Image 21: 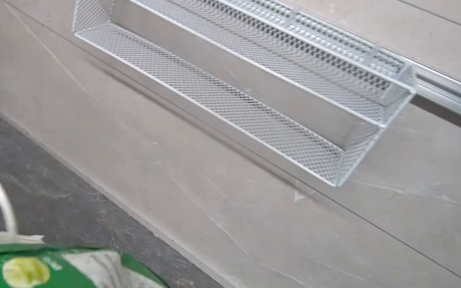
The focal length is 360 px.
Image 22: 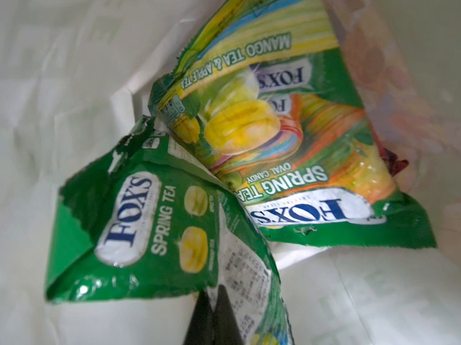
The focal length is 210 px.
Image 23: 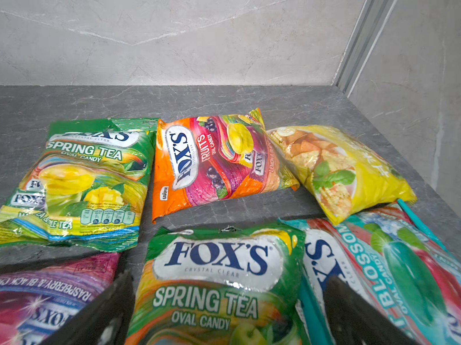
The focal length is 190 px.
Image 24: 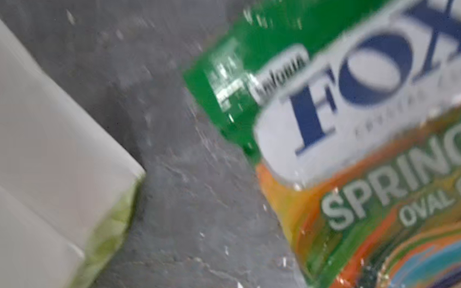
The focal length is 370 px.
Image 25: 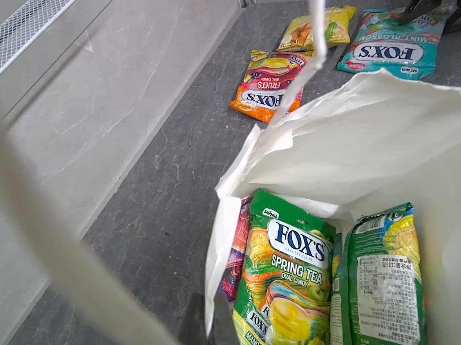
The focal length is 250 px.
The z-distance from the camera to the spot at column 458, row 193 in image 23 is 26.3 centimeters.
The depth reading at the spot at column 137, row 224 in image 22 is 7.3 centimeters.
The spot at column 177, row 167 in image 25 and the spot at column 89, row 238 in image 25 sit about 21.9 centimeters from each other.
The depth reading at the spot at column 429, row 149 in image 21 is 55.7 centimeters.
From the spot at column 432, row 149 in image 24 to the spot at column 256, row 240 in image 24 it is 9.1 centimeters.
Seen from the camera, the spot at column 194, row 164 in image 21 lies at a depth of 65.8 centimeters.
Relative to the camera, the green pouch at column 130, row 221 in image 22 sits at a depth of 7.2 centimeters.
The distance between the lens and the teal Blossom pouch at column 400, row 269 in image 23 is 14.8 centimeters.
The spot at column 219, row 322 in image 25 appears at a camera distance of 7.4 centimeters.
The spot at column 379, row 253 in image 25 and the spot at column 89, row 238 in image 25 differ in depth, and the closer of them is the spot at column 379, row 253 in image 25.
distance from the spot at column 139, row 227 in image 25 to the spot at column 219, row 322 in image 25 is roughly 41.9 centimeters
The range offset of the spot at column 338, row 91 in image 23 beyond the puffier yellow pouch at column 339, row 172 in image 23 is 21.9 centimeters.
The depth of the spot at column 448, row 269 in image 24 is 8.0 centimeters.
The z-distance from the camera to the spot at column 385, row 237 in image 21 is 60.3 centimeters.
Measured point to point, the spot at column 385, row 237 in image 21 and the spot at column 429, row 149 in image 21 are 13.3 centimeters apart.
